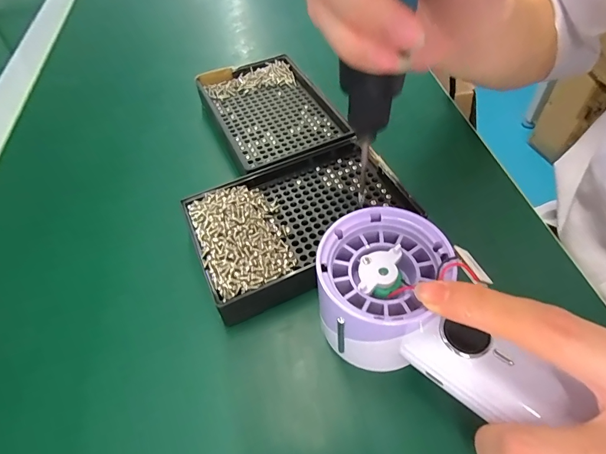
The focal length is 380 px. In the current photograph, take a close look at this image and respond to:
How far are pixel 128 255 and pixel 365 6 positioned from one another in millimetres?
499

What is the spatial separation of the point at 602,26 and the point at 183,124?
21.82 inches

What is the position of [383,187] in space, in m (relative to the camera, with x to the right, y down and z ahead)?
(0.055, -0.027, 0.259)

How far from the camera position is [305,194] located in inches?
10.25

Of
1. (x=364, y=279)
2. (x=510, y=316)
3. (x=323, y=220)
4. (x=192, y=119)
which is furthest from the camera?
(x=192, y=119)

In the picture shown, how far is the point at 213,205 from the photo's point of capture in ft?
0.81

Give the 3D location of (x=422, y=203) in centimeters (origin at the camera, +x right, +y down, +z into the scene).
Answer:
(12.2, -2.4, 38.0)

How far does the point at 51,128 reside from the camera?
0.42 meters

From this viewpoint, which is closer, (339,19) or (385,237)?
(339,19)

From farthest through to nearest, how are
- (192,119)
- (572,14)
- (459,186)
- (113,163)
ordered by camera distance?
(192,119) > (113,163) > (459,186) > (572,14)

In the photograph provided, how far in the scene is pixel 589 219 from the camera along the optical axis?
0.27 metres

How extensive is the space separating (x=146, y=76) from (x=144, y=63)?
21 millimetres

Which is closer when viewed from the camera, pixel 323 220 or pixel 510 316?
pixel 510 316

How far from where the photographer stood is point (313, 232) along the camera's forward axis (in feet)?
0.79

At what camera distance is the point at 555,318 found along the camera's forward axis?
12.8cm

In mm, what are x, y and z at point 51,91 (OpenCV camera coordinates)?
(-267, -145, 422)

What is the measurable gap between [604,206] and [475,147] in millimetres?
127

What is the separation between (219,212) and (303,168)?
0.231 ft

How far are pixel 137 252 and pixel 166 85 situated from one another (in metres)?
0.28

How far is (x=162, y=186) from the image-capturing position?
0.61 m

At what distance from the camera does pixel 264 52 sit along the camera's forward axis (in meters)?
0.47

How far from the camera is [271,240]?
0.23 meters

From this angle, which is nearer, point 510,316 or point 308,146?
point 510,316
